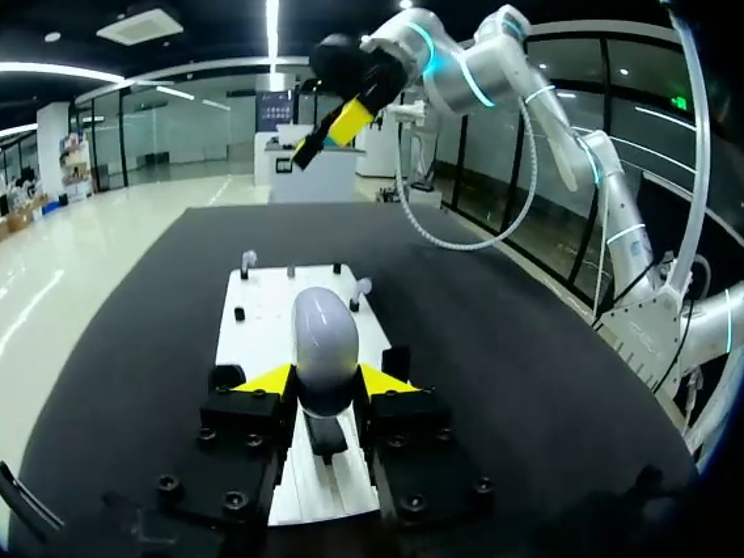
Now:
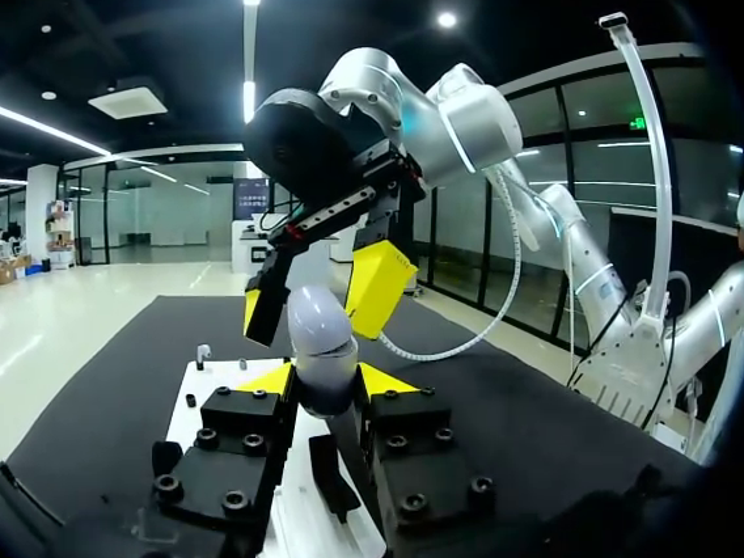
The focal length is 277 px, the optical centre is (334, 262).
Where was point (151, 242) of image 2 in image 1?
[170, 161]
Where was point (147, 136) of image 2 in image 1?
[162, 57]
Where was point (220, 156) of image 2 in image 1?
[241, 70]
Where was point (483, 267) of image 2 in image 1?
[509, 199]
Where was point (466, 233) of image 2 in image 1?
[495, 162]
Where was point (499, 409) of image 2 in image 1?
[541, 338]
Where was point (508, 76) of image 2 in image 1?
[555, 15]
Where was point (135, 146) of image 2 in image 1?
[150, 67]
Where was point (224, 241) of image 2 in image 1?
[246, 154]
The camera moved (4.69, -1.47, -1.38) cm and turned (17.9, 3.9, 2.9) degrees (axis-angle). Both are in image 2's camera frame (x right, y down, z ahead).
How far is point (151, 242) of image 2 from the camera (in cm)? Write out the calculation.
Same point in image 1: (170, 161)
Lens distortion: too large to triangulate
Depth by eye ≈ 425.5 cm
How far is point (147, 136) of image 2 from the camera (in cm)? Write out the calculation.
Same point in image 1: (162, 57)
Lens distortion: too large to triangulate
Depth by eye ≈ 355.0 cm
